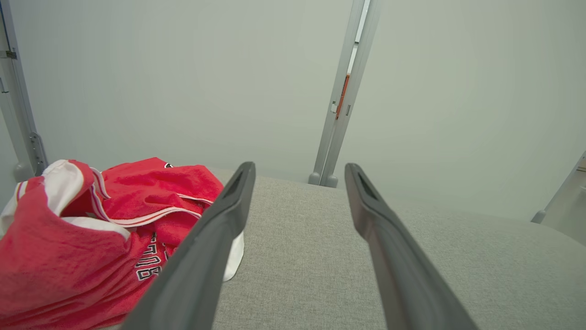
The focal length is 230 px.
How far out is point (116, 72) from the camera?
665 millimetres

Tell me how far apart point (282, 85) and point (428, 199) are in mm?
699

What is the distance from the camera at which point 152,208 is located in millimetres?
237

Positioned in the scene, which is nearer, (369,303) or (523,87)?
(369,303)

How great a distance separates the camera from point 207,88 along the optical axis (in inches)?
27.25

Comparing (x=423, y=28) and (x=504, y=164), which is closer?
(x=423, y=28)

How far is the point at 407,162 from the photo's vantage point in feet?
2.613

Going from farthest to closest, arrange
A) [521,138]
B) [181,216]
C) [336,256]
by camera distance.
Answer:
[521,138]
[336,256]
[181,216]

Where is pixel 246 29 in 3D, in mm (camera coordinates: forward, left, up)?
(628, 130, 361)

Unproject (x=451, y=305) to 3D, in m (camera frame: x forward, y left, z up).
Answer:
(0.051, -0.038, -0.036)

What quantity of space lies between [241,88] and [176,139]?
0.941ft

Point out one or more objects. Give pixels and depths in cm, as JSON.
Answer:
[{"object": "garment", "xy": [68, 238], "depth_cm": 15.2}]

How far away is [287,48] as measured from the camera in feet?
2.135

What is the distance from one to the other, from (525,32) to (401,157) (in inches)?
20.18

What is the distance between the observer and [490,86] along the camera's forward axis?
0.688 meters

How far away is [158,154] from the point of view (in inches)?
30.39

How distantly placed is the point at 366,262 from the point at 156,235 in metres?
0.262

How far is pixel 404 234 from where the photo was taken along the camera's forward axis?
0.071m
